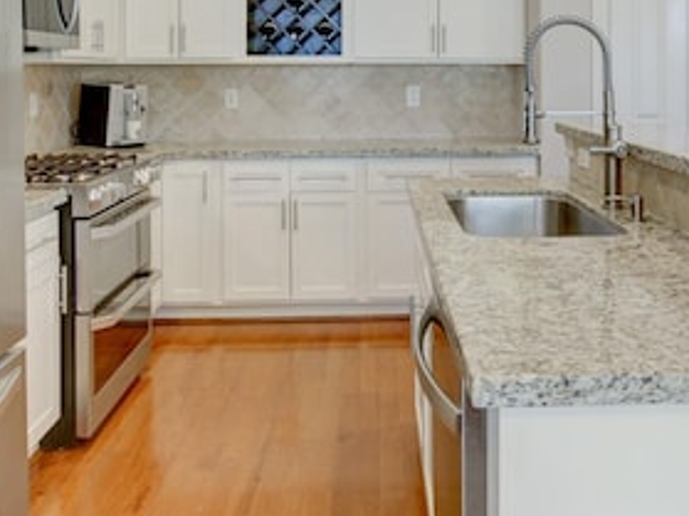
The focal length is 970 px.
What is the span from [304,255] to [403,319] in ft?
2.06

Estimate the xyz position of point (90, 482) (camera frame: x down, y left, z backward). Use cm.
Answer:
(68, 77, -310)

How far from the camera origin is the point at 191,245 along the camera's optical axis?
4853mm

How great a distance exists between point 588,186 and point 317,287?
2171mm

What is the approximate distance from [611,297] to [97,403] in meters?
2.33

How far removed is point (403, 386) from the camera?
3.97 meters

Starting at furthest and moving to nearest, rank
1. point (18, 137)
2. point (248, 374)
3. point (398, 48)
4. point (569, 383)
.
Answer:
point (398, 48), point (248, 374), point (18, 137), point (569, 383)

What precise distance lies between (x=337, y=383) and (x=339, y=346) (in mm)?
562

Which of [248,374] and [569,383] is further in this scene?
[248,374]

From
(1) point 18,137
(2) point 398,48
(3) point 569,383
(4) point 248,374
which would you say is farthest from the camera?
(2) point 398,48

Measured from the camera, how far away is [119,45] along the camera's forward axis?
4.94 metres

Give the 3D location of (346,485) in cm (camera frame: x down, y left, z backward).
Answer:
(69, -1, -304)

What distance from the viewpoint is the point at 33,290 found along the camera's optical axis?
3.03 meters

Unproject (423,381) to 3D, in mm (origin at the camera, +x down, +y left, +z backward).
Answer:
(194, -127, -1556)

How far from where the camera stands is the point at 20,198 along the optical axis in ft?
6.50

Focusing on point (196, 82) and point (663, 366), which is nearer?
point (663, 366)

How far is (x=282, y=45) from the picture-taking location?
5.05 meters

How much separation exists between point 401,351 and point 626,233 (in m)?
2.31

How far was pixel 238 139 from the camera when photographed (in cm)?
538

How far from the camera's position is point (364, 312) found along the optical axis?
16.5ft

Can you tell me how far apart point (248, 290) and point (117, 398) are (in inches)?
50.0

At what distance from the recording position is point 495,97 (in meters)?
5.28

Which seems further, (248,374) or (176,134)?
(176,134)
